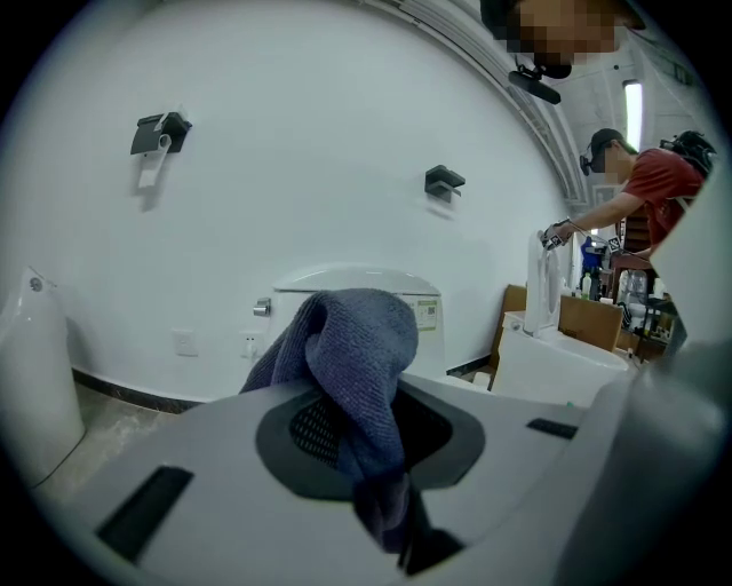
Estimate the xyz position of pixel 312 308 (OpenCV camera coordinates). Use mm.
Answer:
(-28, 9, 88)

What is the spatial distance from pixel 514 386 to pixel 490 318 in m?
0.494

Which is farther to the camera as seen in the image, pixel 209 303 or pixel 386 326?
pixel 209 303

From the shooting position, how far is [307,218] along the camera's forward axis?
51.3cm

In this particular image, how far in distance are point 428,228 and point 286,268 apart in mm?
595

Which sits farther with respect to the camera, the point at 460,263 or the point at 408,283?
the point at 460,263

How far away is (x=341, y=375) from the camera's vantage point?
7.1 centimetres

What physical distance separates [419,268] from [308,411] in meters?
0.720

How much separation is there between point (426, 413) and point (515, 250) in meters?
1.556

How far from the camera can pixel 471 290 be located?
898 millimetres

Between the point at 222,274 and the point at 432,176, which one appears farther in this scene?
the point at 432,176

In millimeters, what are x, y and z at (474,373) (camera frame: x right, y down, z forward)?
(754, 578, 1025)

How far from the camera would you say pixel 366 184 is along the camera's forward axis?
570 mm

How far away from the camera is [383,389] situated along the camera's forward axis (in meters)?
0.068

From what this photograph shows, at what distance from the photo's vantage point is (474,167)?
0.779 m

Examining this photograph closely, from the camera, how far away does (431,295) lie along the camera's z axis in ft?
1.239

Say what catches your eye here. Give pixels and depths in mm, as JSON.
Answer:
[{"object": "cloth", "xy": [353, 333], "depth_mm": 75}]

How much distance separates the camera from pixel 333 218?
0.546 m
